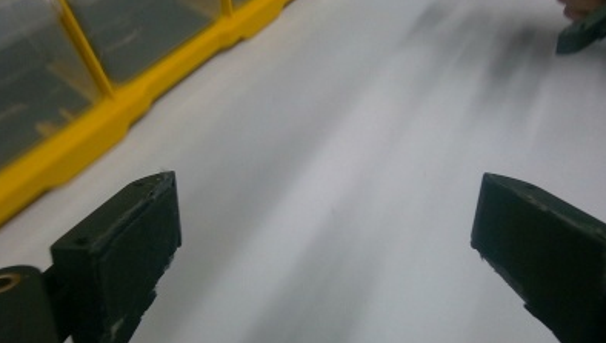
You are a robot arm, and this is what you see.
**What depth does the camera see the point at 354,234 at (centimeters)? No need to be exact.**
approx. 21 centimeters

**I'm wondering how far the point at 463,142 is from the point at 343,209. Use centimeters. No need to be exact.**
approx. 11 centimeters

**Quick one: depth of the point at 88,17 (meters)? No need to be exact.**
approx. 0.18 meters

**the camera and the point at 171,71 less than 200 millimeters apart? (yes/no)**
no

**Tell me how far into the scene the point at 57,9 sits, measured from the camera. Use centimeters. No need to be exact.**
approx. 17 centimeters

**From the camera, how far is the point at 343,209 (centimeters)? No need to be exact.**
approx. 22 centimeters

